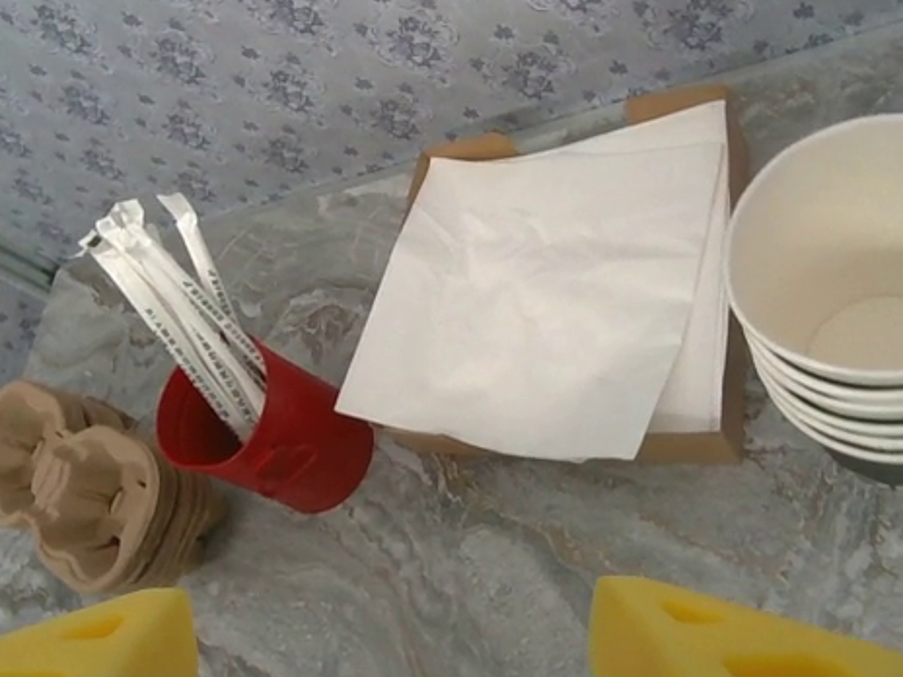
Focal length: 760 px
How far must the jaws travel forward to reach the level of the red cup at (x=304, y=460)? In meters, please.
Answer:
0.327 metres
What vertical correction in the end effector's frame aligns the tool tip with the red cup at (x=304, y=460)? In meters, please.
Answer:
0.205 metres down
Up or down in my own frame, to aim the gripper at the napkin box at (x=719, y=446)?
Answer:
down
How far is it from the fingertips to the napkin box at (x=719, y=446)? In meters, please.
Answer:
0.331 metres
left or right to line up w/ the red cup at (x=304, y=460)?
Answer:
left
